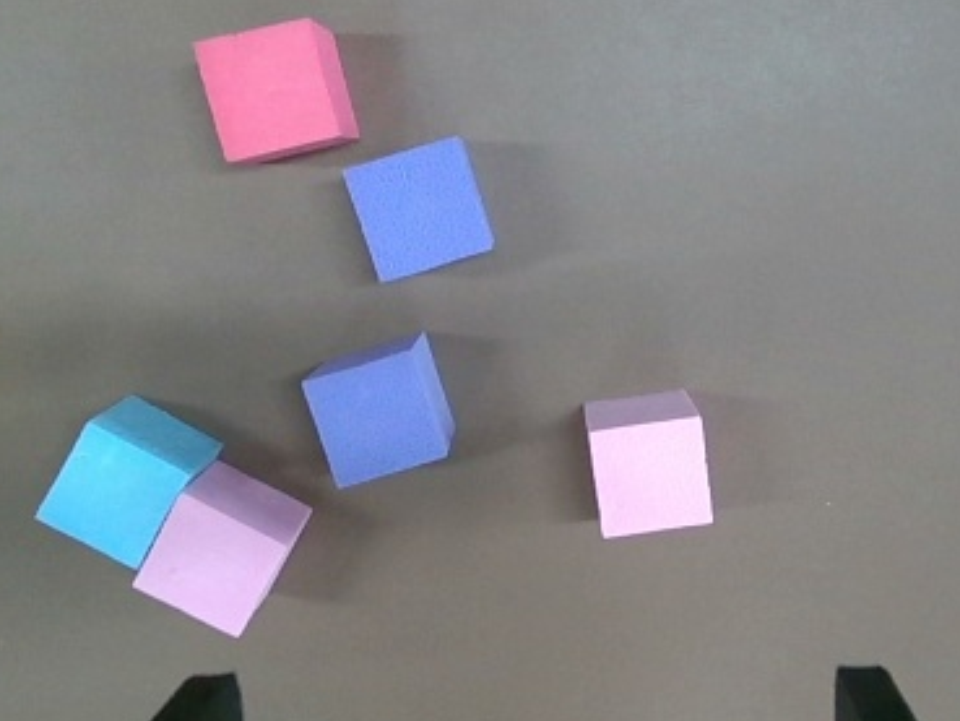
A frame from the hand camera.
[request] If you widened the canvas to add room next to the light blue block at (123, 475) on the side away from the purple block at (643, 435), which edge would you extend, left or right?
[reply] Left.
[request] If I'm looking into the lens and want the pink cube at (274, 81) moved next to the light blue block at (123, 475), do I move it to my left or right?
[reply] Right.
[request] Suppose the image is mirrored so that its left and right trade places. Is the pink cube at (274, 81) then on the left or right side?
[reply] Right.
